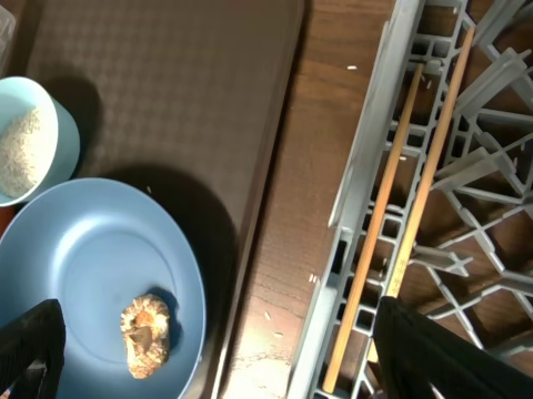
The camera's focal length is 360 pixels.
(1) Lateral offset, tool tip to the light-blue cup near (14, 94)? Use cm. Leave out the unit. Use signs: + is right.
Solution: -19.9
(2) Right or left: which way to slide the gripper toward the blue plate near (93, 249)?
Solution: left
(3) in my own camera frame should I move up or down so I'm pointing straight at the light-blue cup
Solution: up
(4) Does the TCP fall short of the blue plate after 9 centimetres along its heading? Reply YES or NO.
Solution: YES.
(5) After a 17 centimetres push forward along its pointing axis, is the end effector still shy of the light-blue cup? Reply YES or NO.
Solution: YES.
